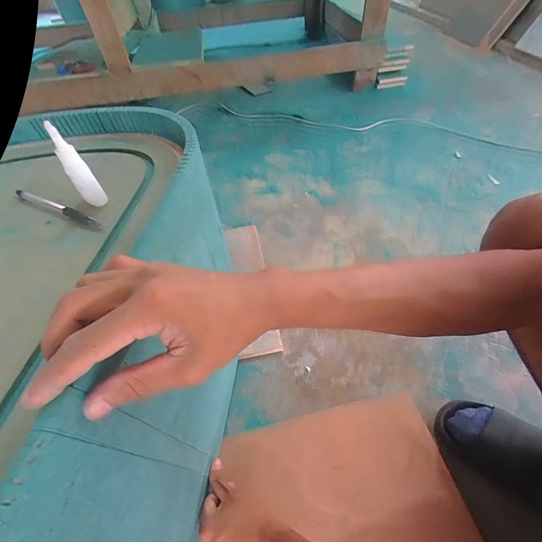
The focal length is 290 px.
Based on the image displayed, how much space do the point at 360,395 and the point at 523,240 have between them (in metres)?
0.368

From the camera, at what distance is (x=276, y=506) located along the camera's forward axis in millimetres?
438

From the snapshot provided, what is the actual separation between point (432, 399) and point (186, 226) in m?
0.526

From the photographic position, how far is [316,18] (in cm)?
210.8

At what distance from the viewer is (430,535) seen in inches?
16.49

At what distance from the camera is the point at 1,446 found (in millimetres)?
184

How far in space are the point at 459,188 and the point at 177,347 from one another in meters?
0.992

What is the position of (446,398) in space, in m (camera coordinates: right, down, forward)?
(0.321, 0.234, 0.535)

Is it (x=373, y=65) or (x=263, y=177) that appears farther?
(x=373, y=65)

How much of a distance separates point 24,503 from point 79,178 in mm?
271

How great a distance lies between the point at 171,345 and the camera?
0.187 metres

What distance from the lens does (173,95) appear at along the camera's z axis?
125.9 cm

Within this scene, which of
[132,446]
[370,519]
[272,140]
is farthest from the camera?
[272,140]

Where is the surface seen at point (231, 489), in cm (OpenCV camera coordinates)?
(-5.8, 31.8, 42.7)

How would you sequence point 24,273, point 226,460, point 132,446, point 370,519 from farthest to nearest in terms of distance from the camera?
point 226,460 → point 370,519 → point 24,273 → point 132,446

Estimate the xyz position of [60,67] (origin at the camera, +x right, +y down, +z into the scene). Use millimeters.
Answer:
(-829, -801, 1153)

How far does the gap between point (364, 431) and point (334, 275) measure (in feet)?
1.243

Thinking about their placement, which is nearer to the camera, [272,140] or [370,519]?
[370,519]

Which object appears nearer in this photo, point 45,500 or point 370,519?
point 45,500

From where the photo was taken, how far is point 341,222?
0.843 m

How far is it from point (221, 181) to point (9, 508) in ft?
3.158

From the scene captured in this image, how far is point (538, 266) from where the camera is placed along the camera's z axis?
9.50 inches

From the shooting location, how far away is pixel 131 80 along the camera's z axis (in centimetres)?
117.5
